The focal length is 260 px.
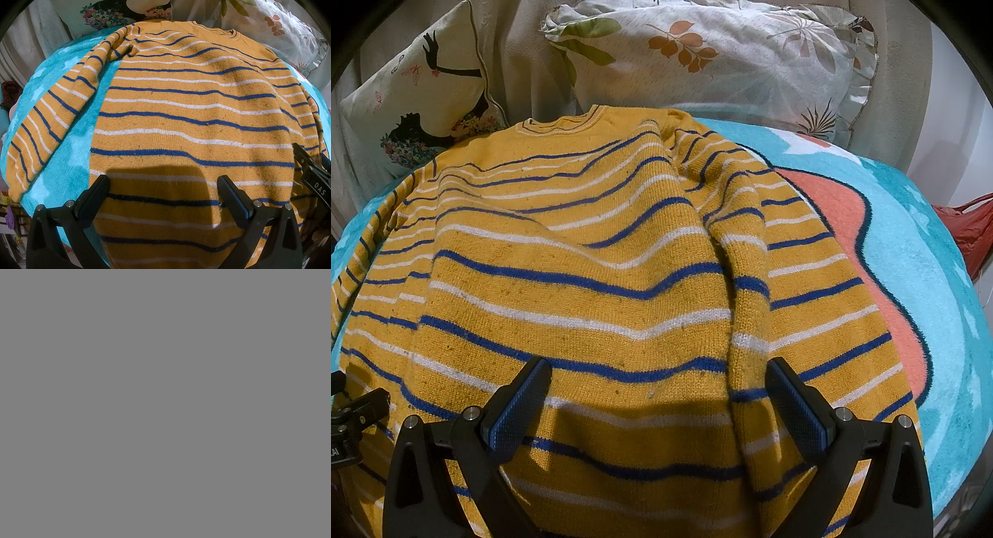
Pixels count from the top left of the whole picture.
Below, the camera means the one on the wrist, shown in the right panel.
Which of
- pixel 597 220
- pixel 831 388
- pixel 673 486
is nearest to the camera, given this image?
pixel 673 486

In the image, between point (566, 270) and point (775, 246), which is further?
point (775, 246)

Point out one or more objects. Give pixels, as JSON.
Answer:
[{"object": "blanket", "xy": [911, 257]}, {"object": "red bag", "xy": [973, 232]}, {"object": "printed cushion", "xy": [422, 96]}]

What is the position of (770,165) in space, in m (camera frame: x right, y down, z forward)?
(0.115, -0.122, 0.228)

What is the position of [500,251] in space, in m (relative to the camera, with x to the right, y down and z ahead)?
(-0.087, -0.018, 0.121)

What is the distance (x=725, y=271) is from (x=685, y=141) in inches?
6.07

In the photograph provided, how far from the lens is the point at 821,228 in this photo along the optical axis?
6.31 inches

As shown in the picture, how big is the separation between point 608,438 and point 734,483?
52 millimetres

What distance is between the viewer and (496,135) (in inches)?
10.52

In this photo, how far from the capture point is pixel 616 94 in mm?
273

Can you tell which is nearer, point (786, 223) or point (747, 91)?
point (786, 223)

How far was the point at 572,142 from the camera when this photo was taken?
229 mm

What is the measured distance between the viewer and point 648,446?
82 millimetres

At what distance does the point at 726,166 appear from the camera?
0.498 feet

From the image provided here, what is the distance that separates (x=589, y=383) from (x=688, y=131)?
23.7cm

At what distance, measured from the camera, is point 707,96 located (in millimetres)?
265

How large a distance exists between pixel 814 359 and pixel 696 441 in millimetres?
73

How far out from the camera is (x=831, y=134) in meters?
0.289
